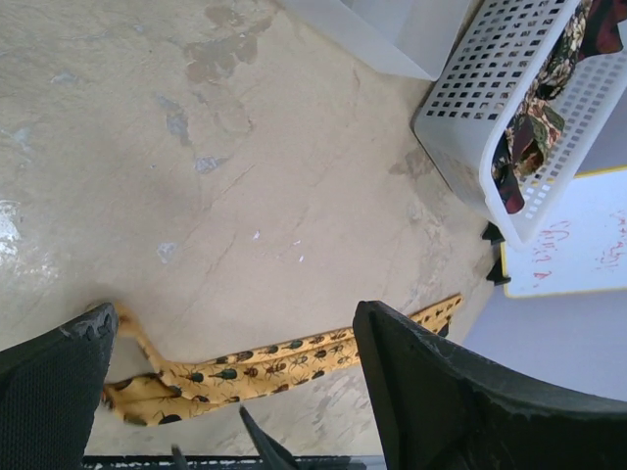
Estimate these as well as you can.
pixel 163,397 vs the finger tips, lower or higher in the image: Lower
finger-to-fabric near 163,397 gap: 250mm
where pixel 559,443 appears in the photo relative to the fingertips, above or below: Below
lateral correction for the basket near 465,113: Right
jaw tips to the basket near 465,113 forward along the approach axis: 263mm
